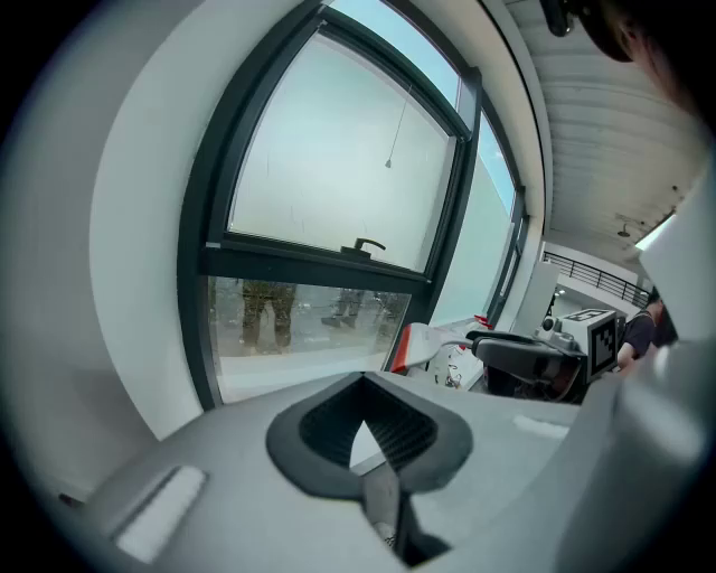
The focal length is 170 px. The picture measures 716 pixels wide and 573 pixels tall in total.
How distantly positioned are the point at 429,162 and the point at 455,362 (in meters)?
1.457

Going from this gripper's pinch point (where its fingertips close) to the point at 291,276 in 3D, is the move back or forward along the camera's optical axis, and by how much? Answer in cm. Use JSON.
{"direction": "forward", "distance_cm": 33.0}

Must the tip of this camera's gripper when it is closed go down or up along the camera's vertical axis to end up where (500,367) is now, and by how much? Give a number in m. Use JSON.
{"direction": "down", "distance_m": 0.030}

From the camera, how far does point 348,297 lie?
0.694m

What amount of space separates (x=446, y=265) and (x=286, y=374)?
2.944 feet

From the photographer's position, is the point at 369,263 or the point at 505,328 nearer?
the point at 369,263

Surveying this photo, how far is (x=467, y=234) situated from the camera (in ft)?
3.397

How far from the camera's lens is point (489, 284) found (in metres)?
1.721

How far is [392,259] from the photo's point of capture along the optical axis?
0.709 meters

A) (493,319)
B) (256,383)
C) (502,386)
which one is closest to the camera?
(502,386)

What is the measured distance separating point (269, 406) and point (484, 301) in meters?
2.389

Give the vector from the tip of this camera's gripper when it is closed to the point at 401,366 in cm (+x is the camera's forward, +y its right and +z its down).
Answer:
(2.0, 2.6, 1.2)

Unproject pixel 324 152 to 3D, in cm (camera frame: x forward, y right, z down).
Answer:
(42.3, -10.4, -40.7)

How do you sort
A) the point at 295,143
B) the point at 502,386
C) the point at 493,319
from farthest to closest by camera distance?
the point at 493,319 → the point at 295,143 → the point at 502,386

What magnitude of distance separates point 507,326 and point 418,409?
3478mm

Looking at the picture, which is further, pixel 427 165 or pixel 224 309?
pixel 427 165

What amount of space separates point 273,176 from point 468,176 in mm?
857

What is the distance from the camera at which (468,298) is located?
1.403 m

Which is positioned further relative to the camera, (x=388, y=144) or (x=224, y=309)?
(x=388, y=144)

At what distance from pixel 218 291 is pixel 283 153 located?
43.3cm

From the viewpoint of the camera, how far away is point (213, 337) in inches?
17.27

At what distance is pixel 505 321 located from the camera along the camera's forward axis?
2394 millimetres

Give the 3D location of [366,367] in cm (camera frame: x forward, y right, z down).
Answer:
(94.1, 4.1, 47.4)

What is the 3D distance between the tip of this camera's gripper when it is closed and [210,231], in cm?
41.0

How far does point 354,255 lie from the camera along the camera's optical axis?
1.804 feet

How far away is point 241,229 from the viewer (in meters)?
0.379

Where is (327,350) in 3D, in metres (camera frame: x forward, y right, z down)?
(0.734, -0.147, 0.288)
